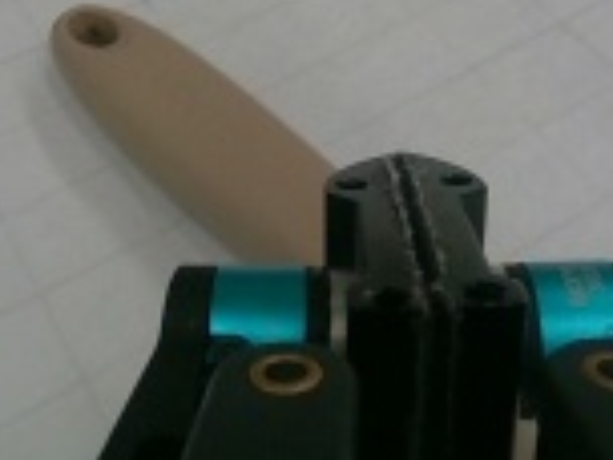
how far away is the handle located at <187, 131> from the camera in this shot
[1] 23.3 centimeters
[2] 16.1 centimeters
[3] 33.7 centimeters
[2] 16.1 centimeters

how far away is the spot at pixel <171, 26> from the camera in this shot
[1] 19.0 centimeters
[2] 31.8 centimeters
[1] 19.0 centimeters

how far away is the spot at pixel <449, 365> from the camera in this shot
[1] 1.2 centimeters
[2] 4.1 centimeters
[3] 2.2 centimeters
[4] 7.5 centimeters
[4] 7.5 centimeters

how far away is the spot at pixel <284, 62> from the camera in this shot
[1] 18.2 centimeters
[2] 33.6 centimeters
[1] 18.2 centimeters

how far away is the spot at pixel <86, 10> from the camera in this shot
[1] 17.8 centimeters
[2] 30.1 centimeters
[1] 17.8 centimeters

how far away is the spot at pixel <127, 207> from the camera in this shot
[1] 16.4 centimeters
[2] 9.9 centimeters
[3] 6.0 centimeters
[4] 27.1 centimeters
[1] 16.4 centimeters

